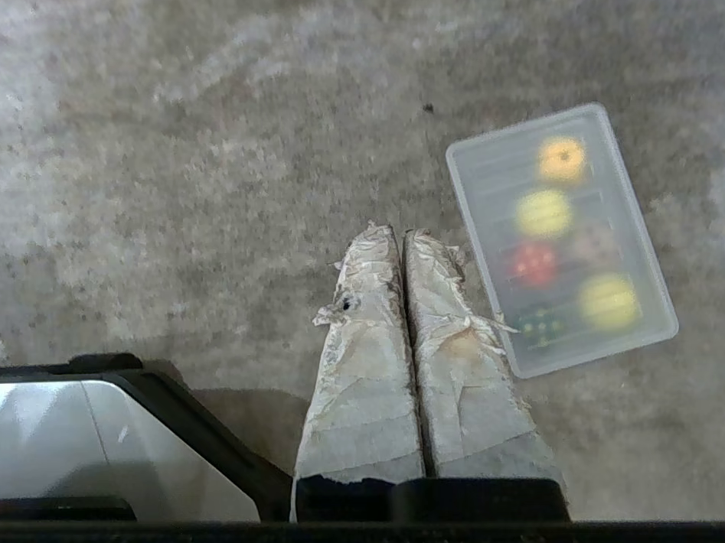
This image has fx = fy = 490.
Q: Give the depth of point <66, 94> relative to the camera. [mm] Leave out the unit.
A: 677
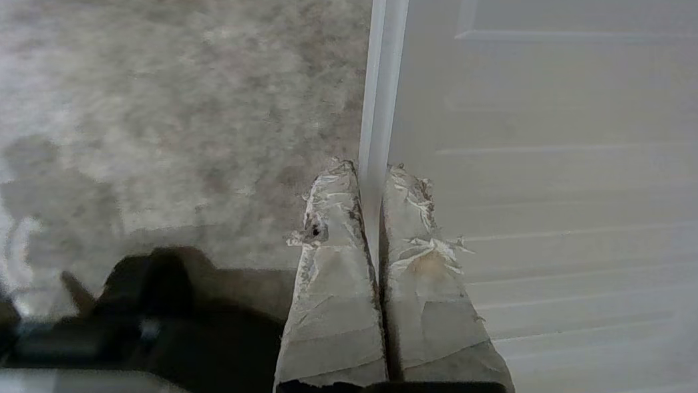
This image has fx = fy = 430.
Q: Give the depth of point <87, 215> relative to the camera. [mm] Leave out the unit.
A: 606
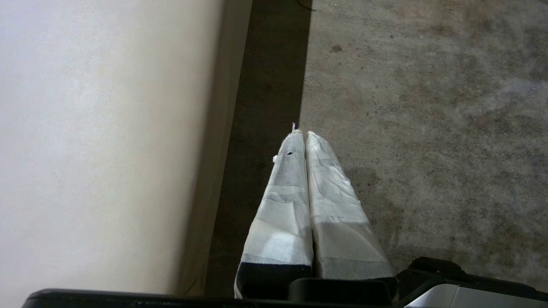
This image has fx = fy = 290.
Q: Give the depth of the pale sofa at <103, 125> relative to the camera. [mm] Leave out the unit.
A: 197
